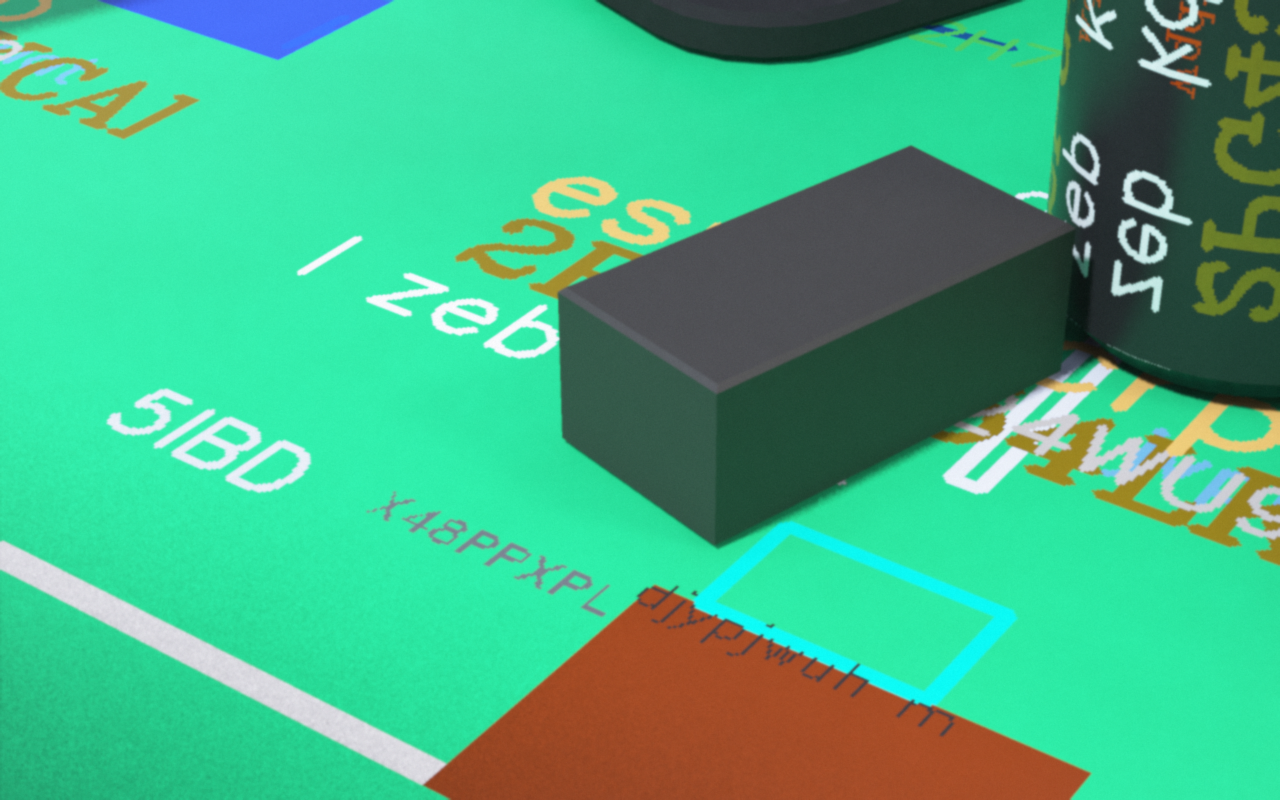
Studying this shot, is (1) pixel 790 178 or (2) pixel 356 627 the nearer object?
(2) pixel 356 627

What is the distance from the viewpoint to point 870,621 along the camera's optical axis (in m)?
0.304

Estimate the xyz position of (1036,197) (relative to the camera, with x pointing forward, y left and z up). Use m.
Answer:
(0.399, -0.066, 0.034)

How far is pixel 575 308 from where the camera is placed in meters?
0.323

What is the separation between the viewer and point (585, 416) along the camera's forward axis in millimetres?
331

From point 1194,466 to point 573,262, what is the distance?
105 mm

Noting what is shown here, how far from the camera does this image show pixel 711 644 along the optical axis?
0.301 metres

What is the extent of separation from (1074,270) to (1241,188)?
3.3 centimetres

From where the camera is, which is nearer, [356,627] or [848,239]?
[356,627]

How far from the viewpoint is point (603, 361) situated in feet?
1.057

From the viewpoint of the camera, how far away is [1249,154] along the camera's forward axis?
32.1 centimetres

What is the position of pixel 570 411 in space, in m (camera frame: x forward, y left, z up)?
(0.334, 0.010, -0.002)

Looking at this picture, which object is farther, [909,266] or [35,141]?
[35,141]

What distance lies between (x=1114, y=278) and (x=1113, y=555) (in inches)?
1.84

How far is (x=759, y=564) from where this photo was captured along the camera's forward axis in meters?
0.315

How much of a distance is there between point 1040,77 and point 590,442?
0.147 meters

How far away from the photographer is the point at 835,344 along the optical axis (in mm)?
315
